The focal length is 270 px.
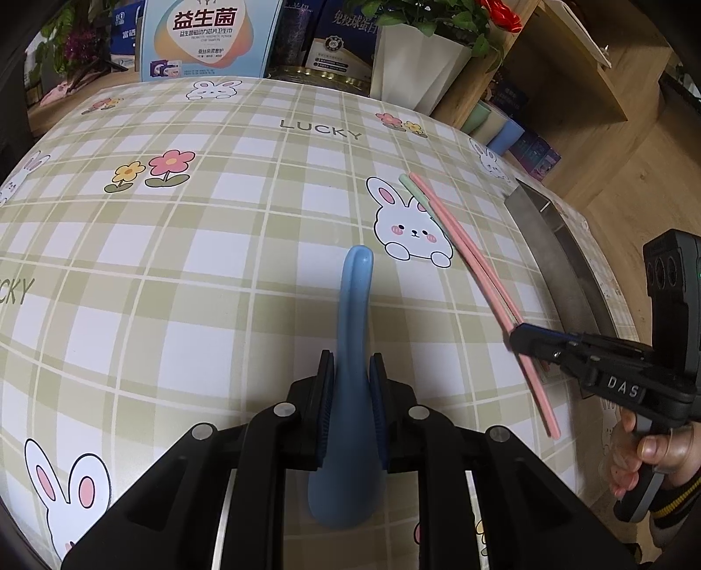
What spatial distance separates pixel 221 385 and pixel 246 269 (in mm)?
65

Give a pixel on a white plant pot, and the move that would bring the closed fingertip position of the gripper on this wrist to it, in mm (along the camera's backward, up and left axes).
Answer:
(416,66), offset (-181, 396, -109)

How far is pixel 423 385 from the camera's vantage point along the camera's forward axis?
0.14 meters

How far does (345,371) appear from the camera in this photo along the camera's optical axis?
124mm

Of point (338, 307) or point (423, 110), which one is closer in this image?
point (338, 307)

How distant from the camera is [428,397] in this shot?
5.40 inches

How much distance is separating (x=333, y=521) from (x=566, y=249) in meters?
0.40

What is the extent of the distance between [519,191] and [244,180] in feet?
1.04

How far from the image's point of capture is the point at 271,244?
156mm

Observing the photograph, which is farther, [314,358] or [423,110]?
[423,110]

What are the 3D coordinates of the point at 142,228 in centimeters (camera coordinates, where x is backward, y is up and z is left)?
(-13.1, 4.0, 13.1)

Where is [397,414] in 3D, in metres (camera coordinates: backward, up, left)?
(-0.081, -0.040, -0.016)

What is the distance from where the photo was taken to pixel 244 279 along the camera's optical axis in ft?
0.46

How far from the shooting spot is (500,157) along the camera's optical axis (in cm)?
43.6

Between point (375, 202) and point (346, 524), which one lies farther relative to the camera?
point (375, 202)

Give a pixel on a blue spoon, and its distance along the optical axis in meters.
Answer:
[357,307], 0.142 meters

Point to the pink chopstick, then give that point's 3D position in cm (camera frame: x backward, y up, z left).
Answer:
(473, 254), at (-21.2, 3.2, -10.7)

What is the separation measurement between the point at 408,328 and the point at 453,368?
0.04m

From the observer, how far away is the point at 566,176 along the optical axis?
0.51m

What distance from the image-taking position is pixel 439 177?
0.903 feet
